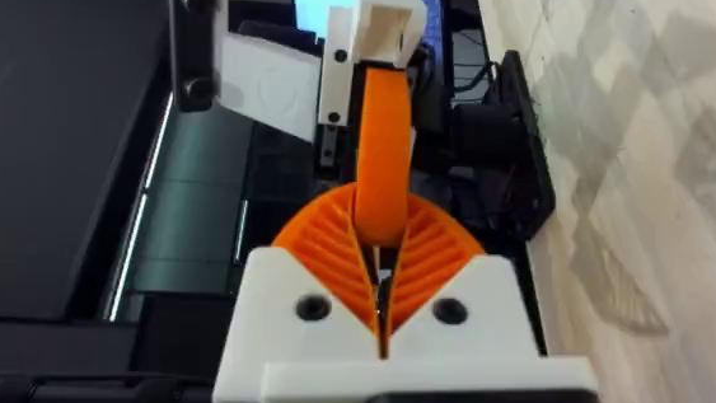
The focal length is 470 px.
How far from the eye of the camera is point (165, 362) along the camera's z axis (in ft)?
5.923

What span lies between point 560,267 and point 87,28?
12.559ft

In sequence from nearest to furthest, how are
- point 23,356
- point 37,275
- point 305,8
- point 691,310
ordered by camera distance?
1. point 691,310
2. point 305,8
3. point 23,356
4. point 37,275

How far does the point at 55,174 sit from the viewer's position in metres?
2.697

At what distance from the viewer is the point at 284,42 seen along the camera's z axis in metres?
0.358

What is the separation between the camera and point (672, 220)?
0.806 feet

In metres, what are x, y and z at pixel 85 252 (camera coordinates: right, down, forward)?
(-1.421, 0.265, 2.470)

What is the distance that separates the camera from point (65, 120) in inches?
113.99

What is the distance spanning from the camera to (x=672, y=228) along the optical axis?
0.805ft

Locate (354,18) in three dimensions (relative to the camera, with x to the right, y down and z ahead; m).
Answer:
(-0.002, -0.102, 0.256)

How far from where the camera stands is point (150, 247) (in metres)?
3.196

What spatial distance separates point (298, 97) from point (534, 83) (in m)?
0.239

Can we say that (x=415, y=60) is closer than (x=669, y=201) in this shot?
No

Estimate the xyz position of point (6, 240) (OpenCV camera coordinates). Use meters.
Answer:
(-1.842, 0.206, 2.487)

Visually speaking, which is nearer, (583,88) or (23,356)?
(583,88)

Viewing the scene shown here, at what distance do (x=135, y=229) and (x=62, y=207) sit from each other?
0.658 m

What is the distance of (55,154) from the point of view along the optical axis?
9.080ft

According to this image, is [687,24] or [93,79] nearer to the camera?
[687,24]

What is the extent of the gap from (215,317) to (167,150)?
80.84 inches

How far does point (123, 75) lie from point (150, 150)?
1.771 feet

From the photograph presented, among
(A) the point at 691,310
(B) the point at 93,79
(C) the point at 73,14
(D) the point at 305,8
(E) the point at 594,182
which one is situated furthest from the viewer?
(C) the point at 73,14

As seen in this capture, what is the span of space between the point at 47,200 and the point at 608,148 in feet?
9.764

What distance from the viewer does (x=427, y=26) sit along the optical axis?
99.5cm
